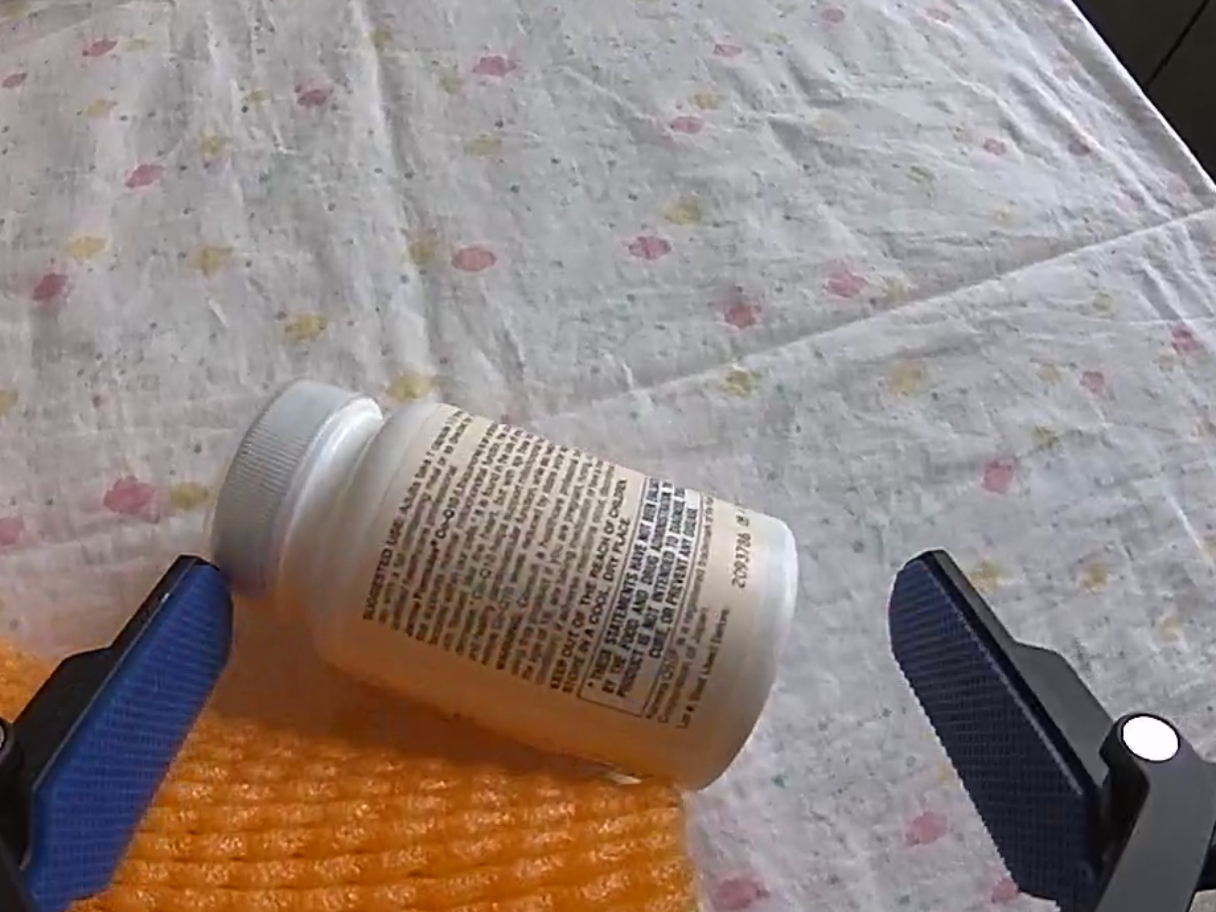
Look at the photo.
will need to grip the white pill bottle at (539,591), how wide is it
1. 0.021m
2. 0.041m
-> 2
